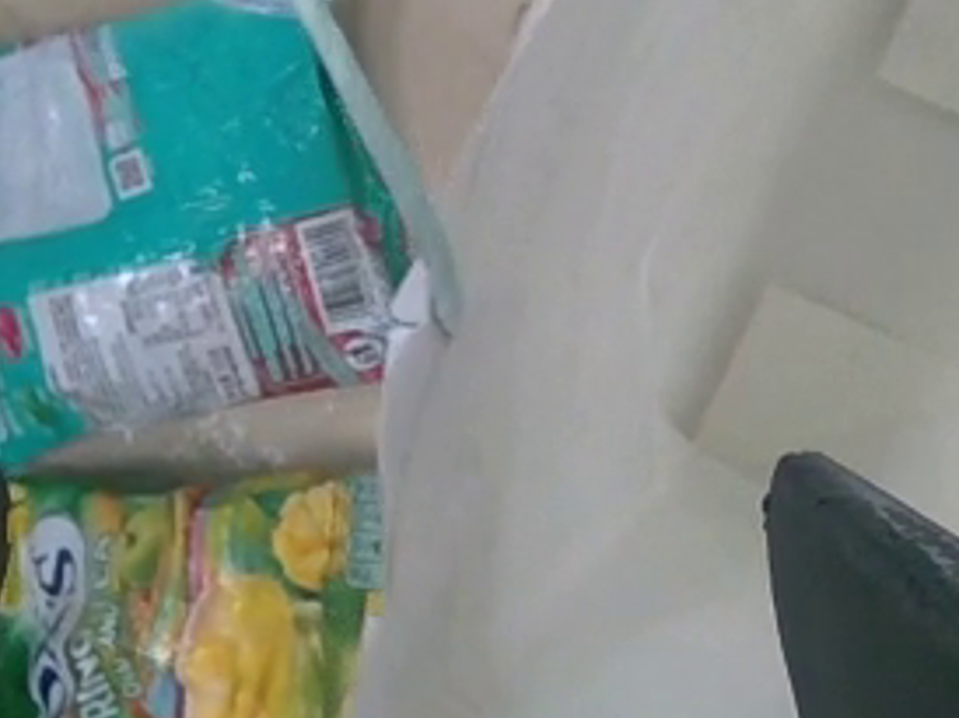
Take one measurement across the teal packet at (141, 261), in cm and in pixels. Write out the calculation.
Actual size ≈ 11.7 cm
Opposite edges: (86, 30), (179, 415)
Size in the image = sqrt((179 - 86)^2 + (415 - 30)^2) = 396 px
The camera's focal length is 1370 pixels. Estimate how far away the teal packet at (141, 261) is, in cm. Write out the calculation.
Distance from the camera = focal length * actual size / size in the image = 1370 * 11.7 / 396 = 40.5 cm
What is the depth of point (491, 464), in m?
0.212
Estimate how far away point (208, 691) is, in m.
0.372
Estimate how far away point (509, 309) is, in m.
0.204
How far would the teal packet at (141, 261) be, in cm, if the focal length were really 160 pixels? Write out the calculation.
Distance from the camera = focal length * actual size / size in the image = 160 * 11.7 / 396 = 4.7 cm
